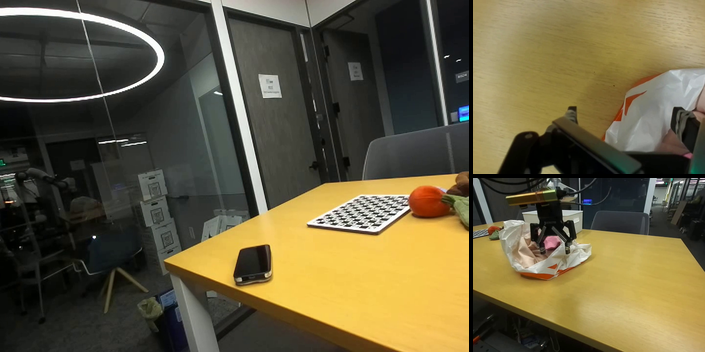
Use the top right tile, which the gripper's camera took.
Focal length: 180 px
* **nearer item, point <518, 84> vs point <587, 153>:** Point <587, 153>.
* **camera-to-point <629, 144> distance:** 17.1 centimetres.
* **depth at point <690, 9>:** 22.6 centimetres.
